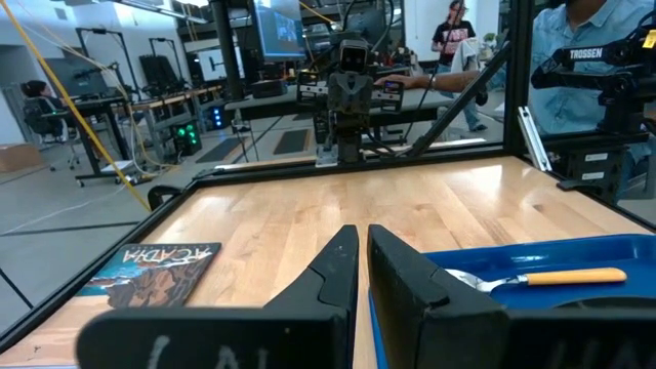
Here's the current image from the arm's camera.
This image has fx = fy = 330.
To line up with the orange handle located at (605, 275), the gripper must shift right.
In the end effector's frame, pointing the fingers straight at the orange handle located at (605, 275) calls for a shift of 0.271m right and 0.144m down.
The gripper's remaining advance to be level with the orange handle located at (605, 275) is 0.191m.
